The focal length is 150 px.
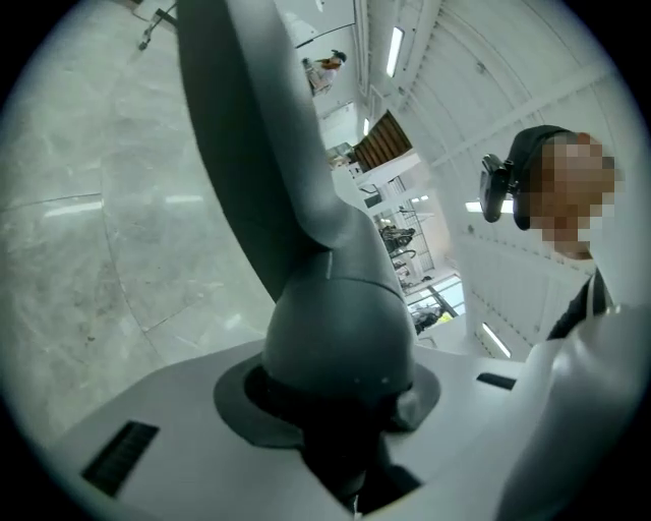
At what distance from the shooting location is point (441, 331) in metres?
5.351

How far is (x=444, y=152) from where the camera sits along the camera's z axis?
8.359ft

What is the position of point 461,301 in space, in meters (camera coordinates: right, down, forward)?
(6.890, 2.232, 6.184)

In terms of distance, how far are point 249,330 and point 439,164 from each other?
4.445 m

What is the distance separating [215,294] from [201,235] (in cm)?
23.2

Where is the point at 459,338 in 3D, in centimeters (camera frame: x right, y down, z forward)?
(531.2, 320.8, 456.6)

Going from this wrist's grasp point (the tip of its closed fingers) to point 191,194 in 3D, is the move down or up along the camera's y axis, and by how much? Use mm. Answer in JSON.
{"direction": "up", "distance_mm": 317}

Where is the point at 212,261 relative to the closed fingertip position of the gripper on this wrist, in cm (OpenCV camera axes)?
(-43.0, -4.2, 38.7)

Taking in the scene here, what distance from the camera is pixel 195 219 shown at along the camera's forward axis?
485 mm

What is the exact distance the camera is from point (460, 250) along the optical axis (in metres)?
3.509

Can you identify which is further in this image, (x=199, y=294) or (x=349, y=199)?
(x=349, y=199)

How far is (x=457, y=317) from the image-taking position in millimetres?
5402

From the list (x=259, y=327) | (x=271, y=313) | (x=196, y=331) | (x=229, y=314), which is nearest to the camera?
(x=196, y=331)

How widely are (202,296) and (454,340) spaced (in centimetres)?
765.3

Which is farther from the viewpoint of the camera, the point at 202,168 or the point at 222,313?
the point at 202,168

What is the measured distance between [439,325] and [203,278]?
818.9 centimetres

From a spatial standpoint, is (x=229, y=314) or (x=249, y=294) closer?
(x=229, y=314)

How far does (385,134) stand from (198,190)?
5.345 metres

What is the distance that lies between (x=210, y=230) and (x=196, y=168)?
35.8 cm

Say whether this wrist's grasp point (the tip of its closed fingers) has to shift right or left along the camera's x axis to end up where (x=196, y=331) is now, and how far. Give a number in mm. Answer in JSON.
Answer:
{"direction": "left", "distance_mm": 385}

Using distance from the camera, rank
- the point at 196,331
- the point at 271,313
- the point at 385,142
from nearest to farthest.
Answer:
the point at 196,331
the point at 271,313
the point at 385,142

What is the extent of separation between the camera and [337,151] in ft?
14.052

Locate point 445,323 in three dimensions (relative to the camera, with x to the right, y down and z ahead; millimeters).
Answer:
(5362, 2937, 5605)

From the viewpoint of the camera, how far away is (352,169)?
4360 mm

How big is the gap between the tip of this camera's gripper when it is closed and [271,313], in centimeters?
64.4

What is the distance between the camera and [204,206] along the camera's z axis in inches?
21.49

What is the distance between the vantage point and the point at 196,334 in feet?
1.125
